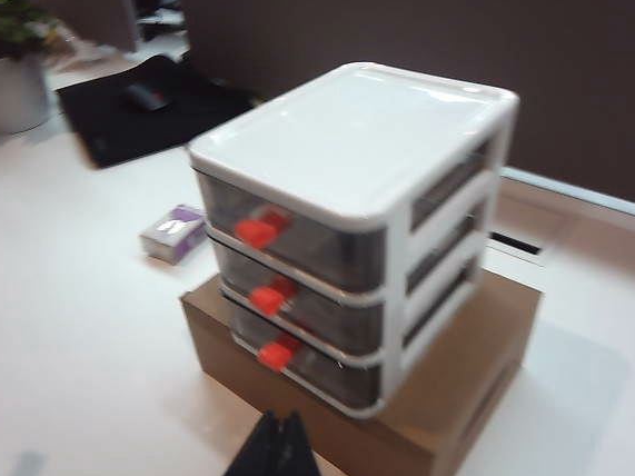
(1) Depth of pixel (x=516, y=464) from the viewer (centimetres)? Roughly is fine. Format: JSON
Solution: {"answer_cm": 37}
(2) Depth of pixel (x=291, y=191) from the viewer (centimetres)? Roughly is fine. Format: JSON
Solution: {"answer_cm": 24}
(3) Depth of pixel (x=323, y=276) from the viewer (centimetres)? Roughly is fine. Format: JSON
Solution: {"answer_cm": 25}
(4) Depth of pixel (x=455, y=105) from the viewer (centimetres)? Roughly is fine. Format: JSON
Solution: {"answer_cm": 30}
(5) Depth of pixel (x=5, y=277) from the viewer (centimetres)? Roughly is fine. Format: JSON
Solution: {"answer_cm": 60}
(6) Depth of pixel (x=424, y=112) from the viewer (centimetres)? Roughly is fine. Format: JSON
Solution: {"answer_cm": 30}
